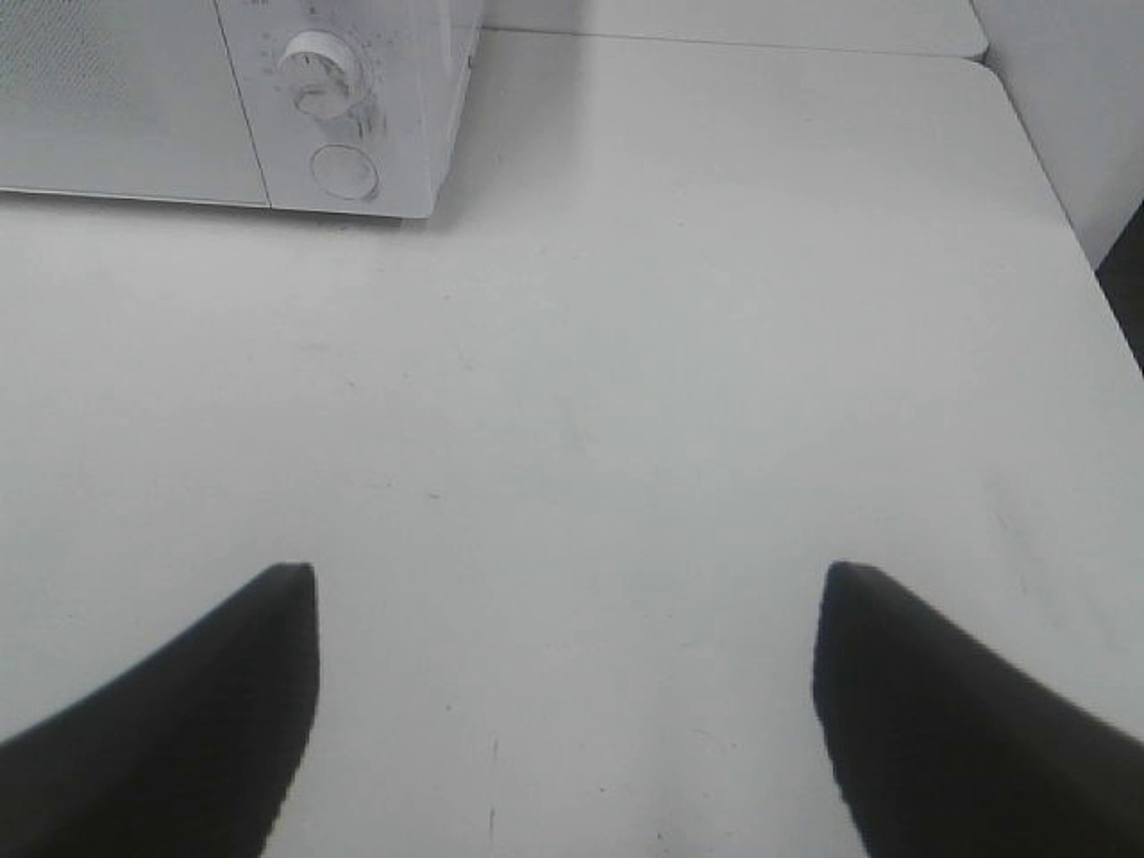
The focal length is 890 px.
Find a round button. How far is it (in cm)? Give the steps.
Location: (344, 170)
Endpoints: (311, 172), (376, 172)
Span in pixels = 376 − 311 = 65 px
Physical span ≈ 3.6 cm
Distance = focal length × physical span / span in pixels = 890 × 3.6 / 65 = 49.3 cm
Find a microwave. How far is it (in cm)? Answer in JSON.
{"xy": [311, 106], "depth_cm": 44.5}
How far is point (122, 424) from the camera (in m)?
0.437
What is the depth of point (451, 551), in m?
0.397
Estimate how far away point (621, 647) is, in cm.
37.1
